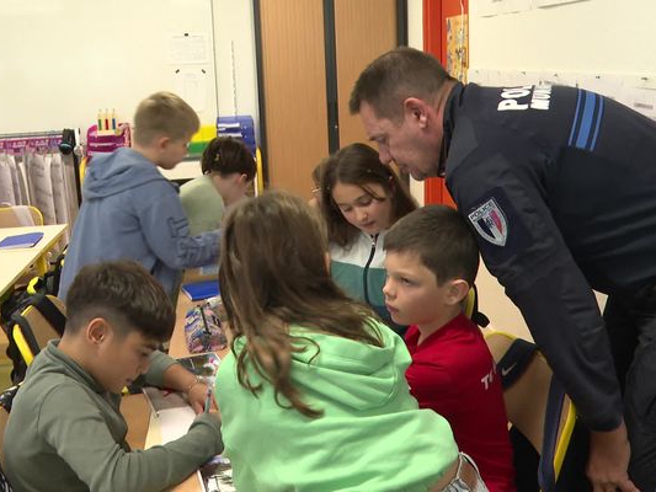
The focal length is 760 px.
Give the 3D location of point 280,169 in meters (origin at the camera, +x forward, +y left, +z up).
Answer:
(5.87, 0.37, 0.60)

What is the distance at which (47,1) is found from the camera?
18.4ft

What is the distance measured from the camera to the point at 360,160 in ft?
7.20

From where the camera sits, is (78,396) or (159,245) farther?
(159,245)

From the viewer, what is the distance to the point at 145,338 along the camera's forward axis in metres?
1.73

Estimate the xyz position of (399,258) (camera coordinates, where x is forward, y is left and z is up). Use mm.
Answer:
(1660, -157, -28)

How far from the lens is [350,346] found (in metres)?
1.11

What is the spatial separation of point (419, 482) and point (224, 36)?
17.0 feet

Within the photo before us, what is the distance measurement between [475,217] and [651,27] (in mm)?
1316

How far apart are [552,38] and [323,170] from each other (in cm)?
126

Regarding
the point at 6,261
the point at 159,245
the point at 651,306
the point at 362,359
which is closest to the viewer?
the point at 362,359

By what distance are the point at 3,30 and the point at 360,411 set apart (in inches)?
214

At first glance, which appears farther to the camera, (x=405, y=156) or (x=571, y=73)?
(x=571, y=73)

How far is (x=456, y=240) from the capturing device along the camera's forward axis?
1627mm

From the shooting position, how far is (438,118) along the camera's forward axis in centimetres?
157

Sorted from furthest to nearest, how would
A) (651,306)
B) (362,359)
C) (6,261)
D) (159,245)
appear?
(6,261)
(159,245)
(651,306)
(362,359)

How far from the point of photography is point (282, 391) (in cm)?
110

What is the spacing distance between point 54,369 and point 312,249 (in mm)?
720

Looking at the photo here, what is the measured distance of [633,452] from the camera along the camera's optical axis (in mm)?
1383

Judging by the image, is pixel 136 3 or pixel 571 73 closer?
pixel 571 73

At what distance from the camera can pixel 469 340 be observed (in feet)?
5.15

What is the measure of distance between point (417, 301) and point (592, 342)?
433 millimetres

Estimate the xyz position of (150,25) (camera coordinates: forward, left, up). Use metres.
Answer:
(5.74, 1.34, 1.67)
